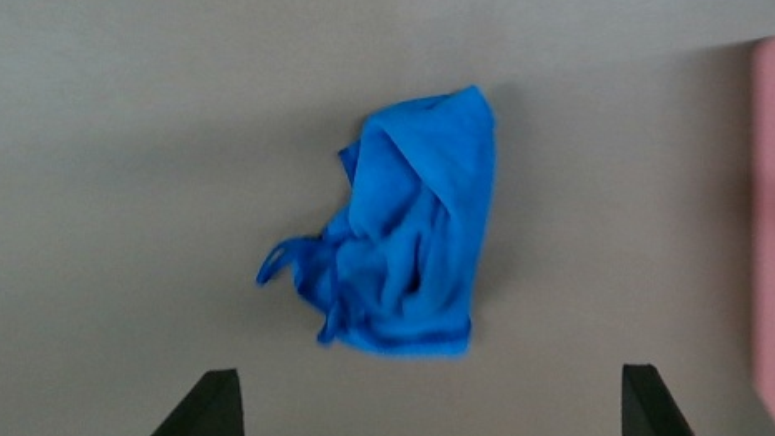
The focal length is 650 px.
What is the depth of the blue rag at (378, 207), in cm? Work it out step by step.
Actual size: about 13.2 cm
Endpoints: (357, 346), (394, 106)
Size in the image = sqrt((394 - 357)^2 + (346 - 106)^2) = 243 px
Depth = focal length * actual size / size in the image = 650 * 13.2 / 243 = 35.3 cm
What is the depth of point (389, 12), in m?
0.341
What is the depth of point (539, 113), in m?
0.349
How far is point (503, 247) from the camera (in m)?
0.362
